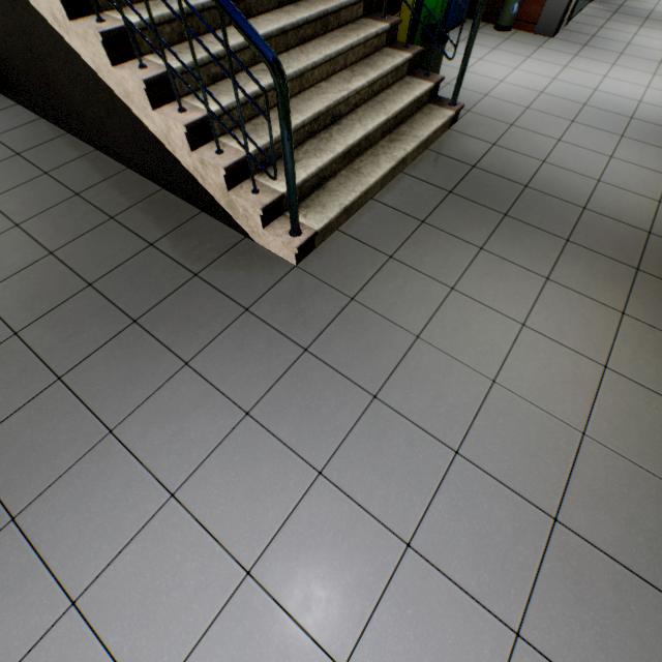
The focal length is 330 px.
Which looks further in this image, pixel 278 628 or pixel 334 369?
pixel 334 369

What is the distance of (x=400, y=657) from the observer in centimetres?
128

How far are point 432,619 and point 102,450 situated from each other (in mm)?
1708

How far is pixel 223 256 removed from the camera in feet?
8.02

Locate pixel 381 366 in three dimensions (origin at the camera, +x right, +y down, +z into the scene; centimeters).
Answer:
(30, 21, 197)

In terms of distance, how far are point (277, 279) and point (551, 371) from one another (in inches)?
71.9

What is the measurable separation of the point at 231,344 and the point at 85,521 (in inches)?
42.2

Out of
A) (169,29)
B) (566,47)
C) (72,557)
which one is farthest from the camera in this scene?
(566,47)

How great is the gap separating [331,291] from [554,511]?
66.9 inches

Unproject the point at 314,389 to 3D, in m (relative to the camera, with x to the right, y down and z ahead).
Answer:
(-0.09, 0.33, 1.88)

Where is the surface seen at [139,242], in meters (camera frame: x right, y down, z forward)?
(-1.45, -0.67, 2.51)

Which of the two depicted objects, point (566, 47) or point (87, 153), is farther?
point (566, 47)

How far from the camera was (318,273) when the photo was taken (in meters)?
2.36

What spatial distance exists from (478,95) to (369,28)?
5.33 feet

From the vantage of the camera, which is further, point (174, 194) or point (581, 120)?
point (581, 120)

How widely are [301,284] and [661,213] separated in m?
3.10

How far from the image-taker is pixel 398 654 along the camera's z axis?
1.29 metres

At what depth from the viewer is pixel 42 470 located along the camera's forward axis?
5.35ft

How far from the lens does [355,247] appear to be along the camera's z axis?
2.51 metres

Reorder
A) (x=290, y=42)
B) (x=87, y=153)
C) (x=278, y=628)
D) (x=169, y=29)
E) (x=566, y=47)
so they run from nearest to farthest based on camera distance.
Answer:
(x=278, y=628) < (x=169, y=29) < (x=290, y=42) < (x=87, y=153) < (x=566, y=47)

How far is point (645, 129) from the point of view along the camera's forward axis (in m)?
3.55

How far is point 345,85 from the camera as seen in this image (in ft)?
9.30

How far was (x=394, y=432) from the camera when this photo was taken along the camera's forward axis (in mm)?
1755
